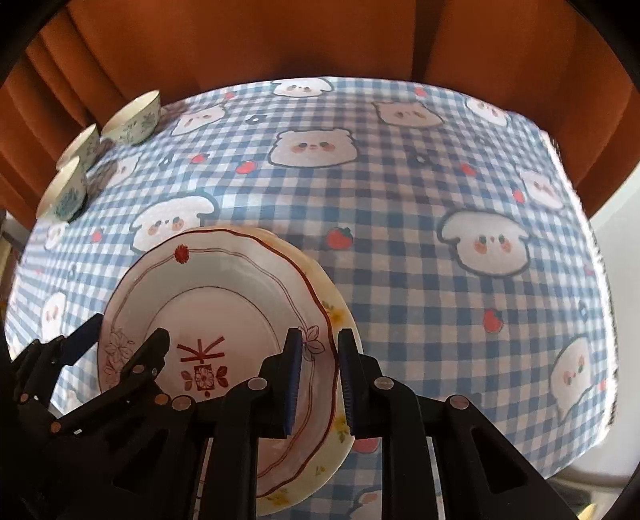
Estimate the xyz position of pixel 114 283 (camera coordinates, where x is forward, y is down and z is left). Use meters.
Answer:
(0.200, 0.009, 0.222)

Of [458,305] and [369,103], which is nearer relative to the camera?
[458,305]

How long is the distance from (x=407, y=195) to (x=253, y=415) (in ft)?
0.74

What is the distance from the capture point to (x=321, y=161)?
0.798ft

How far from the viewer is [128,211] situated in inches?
9.45

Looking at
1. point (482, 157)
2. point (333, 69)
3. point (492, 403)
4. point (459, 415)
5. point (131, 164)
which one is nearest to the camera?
point (459, 415)

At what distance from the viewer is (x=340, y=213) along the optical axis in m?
0.21

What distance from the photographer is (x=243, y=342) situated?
5.72 inches

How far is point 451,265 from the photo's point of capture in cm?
19.0

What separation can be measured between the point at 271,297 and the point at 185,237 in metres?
0.07

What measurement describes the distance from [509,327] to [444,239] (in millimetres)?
101

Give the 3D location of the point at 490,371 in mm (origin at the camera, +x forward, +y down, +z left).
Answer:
(153, 79, -140)

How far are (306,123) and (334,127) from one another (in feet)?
0.13

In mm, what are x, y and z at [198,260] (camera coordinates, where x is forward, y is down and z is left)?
(150, -10, 79)

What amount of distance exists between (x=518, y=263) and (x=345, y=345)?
0.694ft

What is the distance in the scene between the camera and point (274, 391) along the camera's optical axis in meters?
0.07

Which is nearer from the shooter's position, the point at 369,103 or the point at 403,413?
the point at 403,413

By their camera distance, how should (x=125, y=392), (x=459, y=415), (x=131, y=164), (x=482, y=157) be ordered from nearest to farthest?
(x=459, y=415), (x=125, y=392), (x=482, y=157), (x=131, y=164)

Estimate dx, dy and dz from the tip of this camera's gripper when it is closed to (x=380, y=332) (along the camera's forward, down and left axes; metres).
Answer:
(0.044, 0.006, -0.044)

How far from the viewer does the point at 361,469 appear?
0.13 m

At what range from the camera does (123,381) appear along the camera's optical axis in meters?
0.08

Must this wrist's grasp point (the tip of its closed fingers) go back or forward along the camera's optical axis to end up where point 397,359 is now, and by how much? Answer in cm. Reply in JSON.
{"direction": "forward", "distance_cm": 3.6}

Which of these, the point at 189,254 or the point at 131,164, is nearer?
the point at 189,254

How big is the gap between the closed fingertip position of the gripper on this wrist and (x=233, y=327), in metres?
0.06

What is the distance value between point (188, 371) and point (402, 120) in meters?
0.37

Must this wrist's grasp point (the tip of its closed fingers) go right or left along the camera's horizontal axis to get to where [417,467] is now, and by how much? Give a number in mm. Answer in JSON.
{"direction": "right", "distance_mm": 23}

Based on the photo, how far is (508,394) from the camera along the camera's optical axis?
14.3 centimetres
